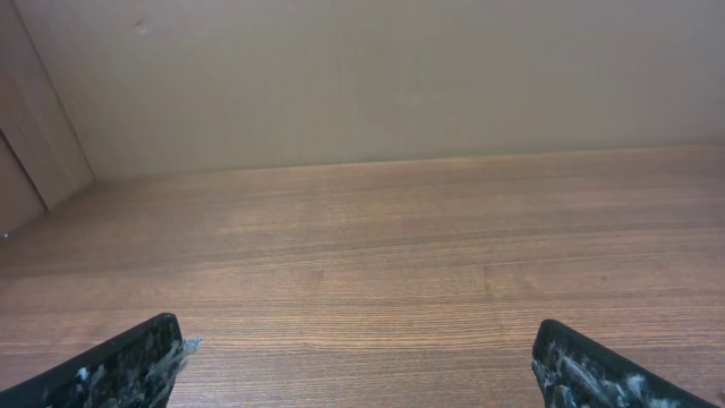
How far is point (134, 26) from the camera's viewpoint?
1.778ft

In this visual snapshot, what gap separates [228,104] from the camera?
1.960 ft

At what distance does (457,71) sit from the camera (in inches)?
22.11

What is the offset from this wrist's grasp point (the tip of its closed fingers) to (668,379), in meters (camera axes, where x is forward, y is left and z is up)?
(0.159, -0.215, -0.088)

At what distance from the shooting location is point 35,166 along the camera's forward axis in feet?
1.811

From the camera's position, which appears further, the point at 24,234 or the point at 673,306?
the point at 24,234

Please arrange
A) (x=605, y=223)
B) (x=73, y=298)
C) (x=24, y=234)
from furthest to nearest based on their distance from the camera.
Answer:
1. (x=24, y=234)
2. (x=605, y=223)
3. (x=73, y=298)

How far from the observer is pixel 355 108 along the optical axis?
595mm

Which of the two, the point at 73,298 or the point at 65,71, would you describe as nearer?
the point at 73,298

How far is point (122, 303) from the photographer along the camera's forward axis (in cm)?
36.8

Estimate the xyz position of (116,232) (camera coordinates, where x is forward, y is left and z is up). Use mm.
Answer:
(489, 332, -38)

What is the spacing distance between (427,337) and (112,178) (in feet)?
2.108

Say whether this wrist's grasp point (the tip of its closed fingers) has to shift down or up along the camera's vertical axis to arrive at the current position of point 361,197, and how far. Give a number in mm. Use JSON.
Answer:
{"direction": "up", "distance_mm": 44}

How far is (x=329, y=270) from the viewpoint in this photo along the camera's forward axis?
1.274 feet

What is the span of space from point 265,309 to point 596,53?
1.896 ft

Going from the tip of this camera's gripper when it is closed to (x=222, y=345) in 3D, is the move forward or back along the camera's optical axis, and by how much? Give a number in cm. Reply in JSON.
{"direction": "forward", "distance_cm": 21.7}

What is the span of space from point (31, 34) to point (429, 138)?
63.3cm

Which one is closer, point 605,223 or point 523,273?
point 523,273

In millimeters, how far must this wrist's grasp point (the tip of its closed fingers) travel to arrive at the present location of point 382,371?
206

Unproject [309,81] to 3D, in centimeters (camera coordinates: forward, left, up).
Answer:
(57.5, 8.4, 19.4)

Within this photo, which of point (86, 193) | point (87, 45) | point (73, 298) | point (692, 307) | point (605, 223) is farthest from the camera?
point (86, 193)

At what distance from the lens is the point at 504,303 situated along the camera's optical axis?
1.075 feet

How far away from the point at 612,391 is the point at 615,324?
11.33 inches

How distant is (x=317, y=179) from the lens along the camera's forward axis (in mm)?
584

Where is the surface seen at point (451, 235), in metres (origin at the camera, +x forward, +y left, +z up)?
(0.424, -0.101, -0.035)

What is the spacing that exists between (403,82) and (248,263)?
1.177ft

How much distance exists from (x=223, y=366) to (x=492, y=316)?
0.227 metres
